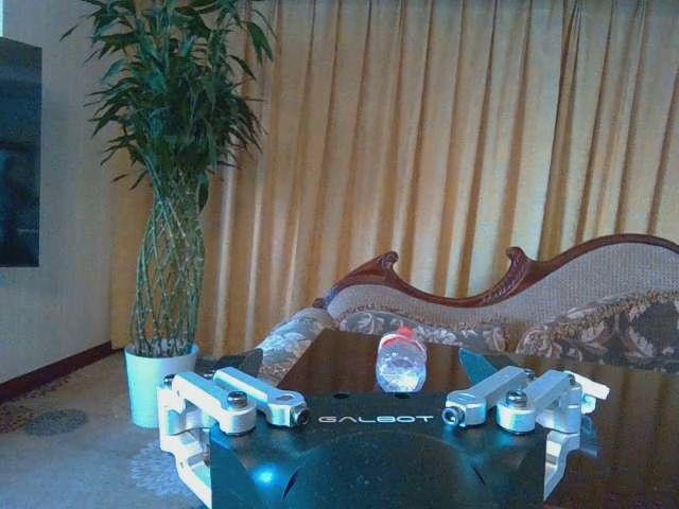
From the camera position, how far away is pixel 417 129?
95.34 inches

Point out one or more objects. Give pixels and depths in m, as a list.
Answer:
- bottle (402, 362): 0.519 m

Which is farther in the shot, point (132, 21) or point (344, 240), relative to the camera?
point (344, 240)

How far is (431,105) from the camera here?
2404 mm

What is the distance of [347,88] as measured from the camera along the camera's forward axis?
2.463 metres

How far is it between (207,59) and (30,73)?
74.5 cm

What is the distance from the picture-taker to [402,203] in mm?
2463

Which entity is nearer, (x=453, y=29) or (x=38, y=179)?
(x=38, y=179)

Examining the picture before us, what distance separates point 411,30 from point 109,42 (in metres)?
1.570

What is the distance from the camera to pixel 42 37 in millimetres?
2072

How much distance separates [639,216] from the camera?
2332 millimetres

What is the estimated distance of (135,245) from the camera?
104.33 inches

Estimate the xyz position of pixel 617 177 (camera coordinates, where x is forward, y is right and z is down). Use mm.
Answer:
(2328, 1553, -456)

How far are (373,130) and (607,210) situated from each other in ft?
4.605

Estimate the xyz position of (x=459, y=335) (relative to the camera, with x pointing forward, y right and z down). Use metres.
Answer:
(1.704, 0.484, 0.313)

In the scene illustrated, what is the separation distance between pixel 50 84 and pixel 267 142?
114.7 centimetres

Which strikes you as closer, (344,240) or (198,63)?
(198,63)

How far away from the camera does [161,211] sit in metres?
1.903
